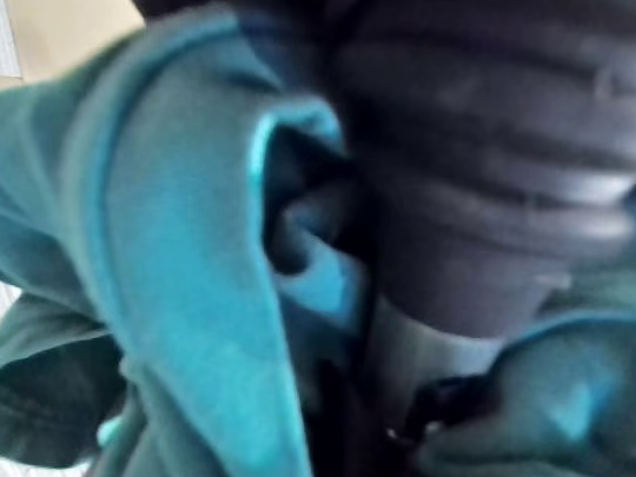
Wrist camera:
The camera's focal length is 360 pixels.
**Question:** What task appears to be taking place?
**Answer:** A piece of cloth appears to be being handled, although the exact task is unclear.

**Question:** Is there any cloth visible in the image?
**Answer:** Yes, there is.

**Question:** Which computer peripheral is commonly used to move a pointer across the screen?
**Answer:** A mouse.

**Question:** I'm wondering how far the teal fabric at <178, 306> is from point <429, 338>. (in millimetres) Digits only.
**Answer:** 42

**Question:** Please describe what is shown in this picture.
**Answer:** The picture is a blurry close-up of folded teal fabric beside a dark, ridged object with a silvery cylindrical section beneath it.

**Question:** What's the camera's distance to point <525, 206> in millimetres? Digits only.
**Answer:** 53

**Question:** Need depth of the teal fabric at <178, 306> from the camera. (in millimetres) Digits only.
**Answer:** 57

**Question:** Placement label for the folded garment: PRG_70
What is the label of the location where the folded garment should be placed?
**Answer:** The folded garment should be placed at the location labelled PRG_70.

